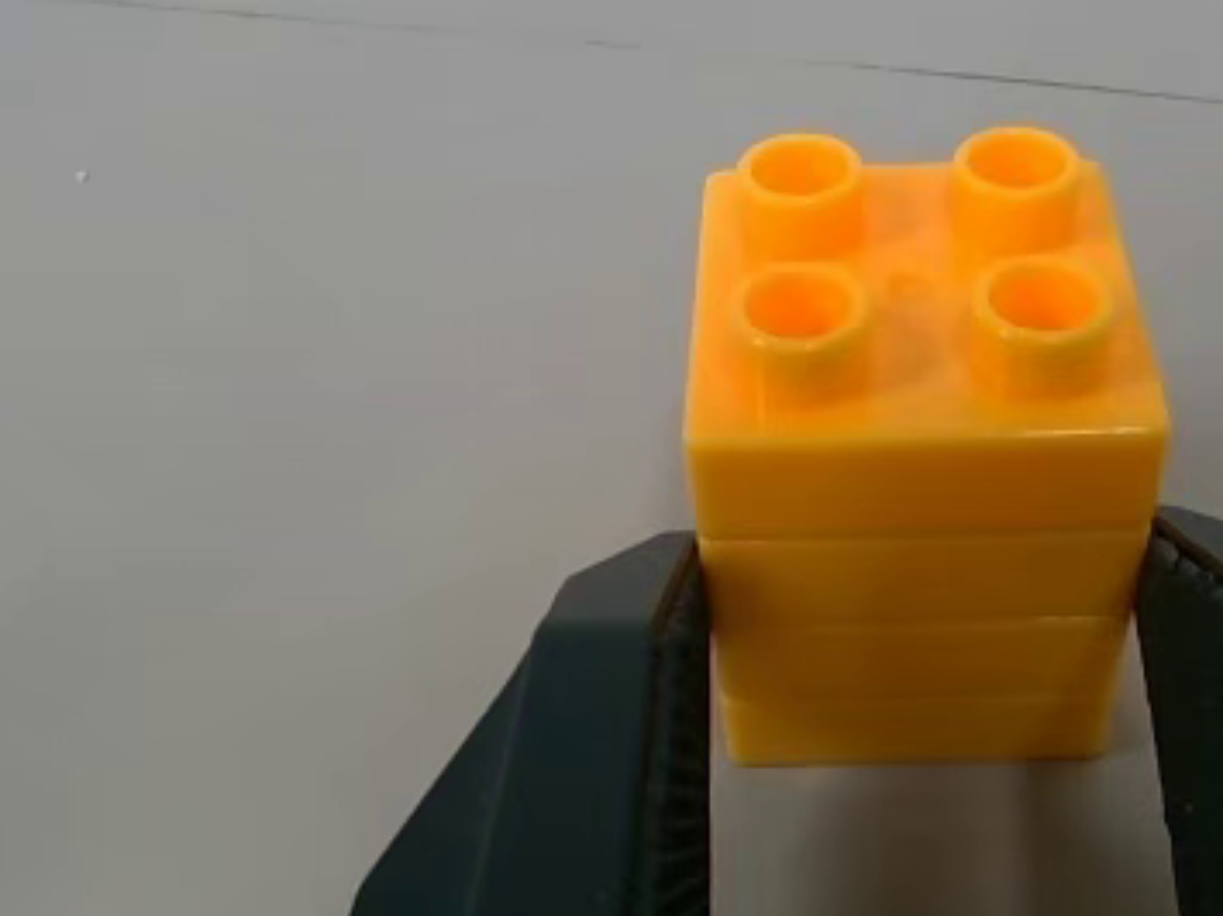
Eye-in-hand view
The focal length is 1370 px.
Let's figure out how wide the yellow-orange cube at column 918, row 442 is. Close to 0.030 meters.
